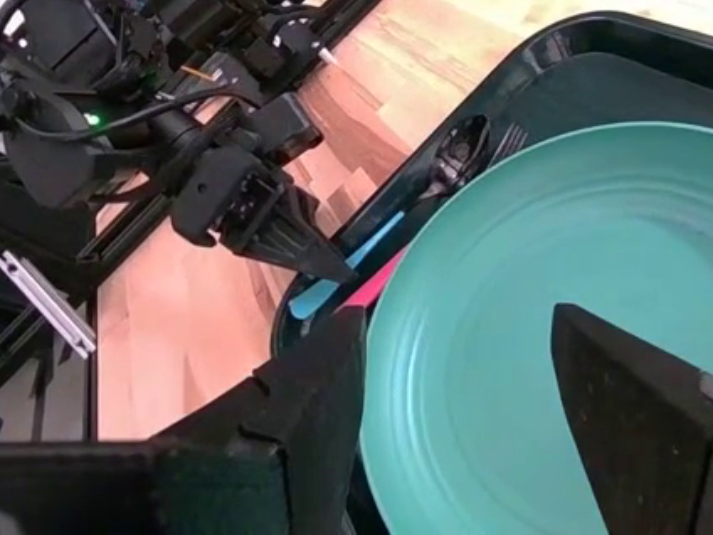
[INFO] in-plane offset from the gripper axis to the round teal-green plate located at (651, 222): right 11.9 centimetres / down 4.4 centimetres
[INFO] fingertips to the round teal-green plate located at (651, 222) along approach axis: 18.6 centimetres
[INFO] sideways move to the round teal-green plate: right 11.9 centimetres
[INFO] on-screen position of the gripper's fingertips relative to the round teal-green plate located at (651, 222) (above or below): below
